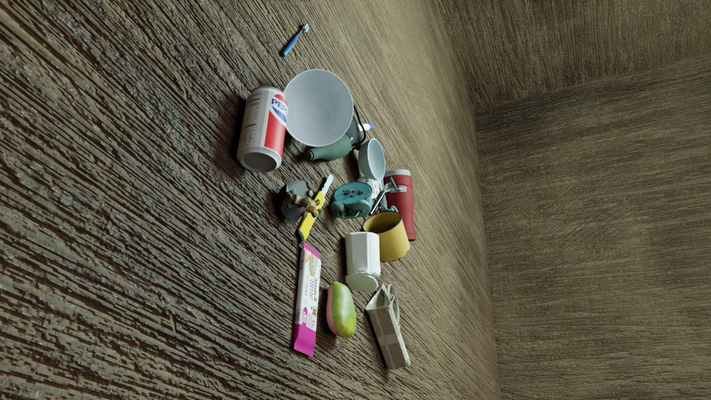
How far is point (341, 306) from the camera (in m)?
0.983
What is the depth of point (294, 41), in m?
1.067
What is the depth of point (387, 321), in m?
1.258
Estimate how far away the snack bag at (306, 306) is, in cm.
92.7
